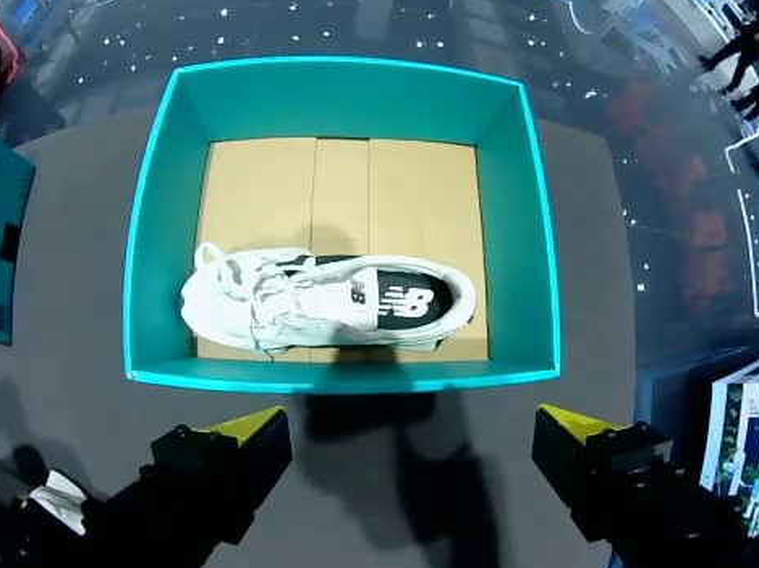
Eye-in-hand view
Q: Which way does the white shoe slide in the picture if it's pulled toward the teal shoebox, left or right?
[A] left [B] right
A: A
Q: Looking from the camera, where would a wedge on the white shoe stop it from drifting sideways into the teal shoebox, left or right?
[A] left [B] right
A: A
